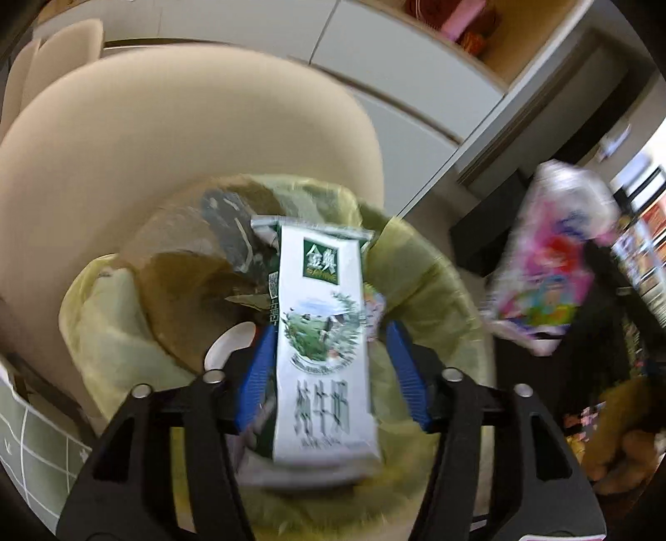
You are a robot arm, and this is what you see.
farther from lens, the yellow-green bag at (421, 271) or the beige chair at (175, 137): The yellow-green bag
deeper object, point (467, 173) vs point (509, 226): Point (467, 173)
point (386, 76) camera depth: 0.428 metres
far object point (231, 182) vs point (509, 162): Point (509, 162)
